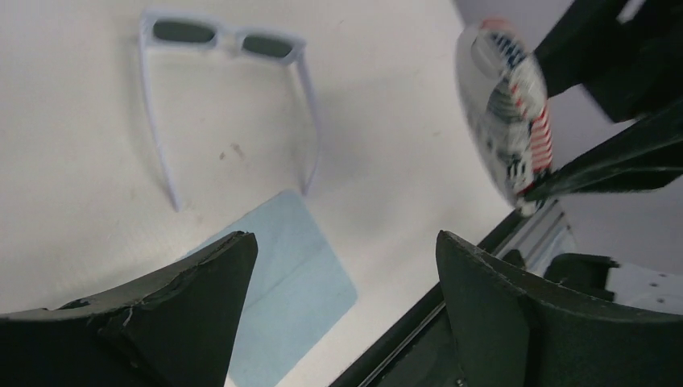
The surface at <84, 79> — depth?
10.1 inches
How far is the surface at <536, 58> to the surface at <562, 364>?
7.9 inches
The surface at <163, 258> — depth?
10.4 inches
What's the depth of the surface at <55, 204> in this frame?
9.2 inches
